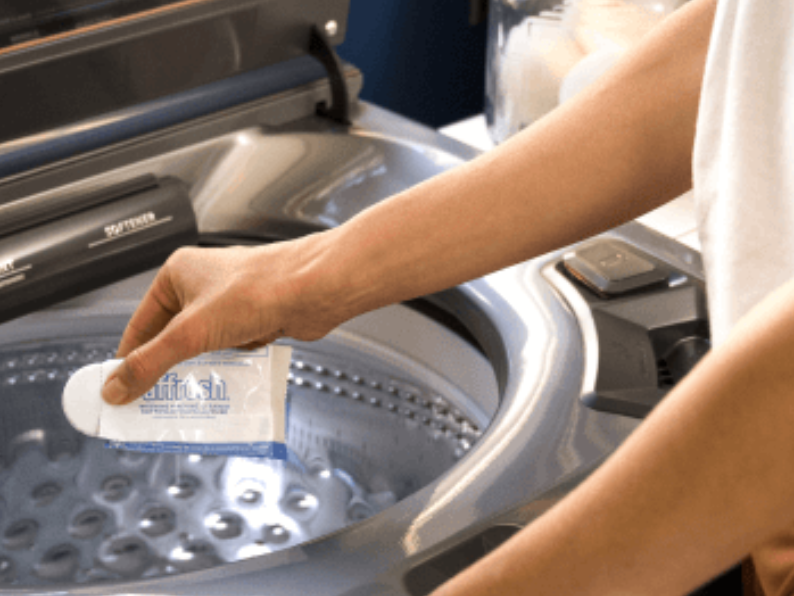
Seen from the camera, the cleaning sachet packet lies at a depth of ninety-nine centimetres.
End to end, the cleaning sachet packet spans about eleven centimetres.
